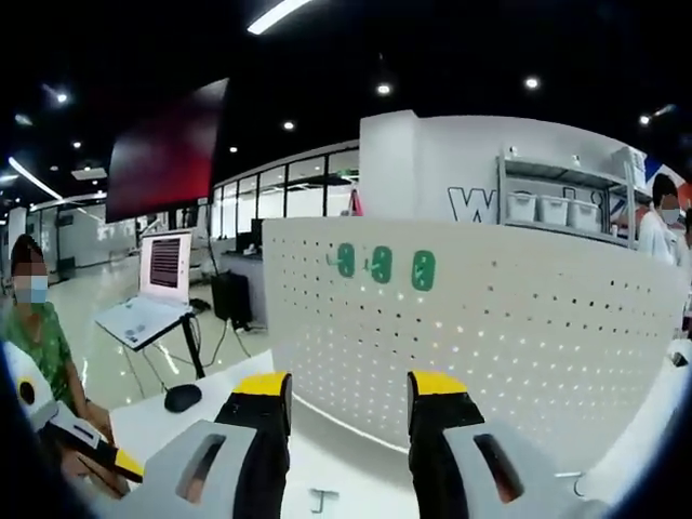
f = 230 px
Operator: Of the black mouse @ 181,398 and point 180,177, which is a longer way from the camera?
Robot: Point 180,177 sits farther back.
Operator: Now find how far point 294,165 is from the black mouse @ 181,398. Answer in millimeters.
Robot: 4556 mm or so.
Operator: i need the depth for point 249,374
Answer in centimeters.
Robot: 48.5 cm, roughly.
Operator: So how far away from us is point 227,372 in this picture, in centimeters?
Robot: The camera is 47.9 cm from point 227,372.
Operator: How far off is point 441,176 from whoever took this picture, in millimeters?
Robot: The camera is 2341 mm from point 441,176.
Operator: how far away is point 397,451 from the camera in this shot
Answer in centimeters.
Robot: About 29.2 cm.
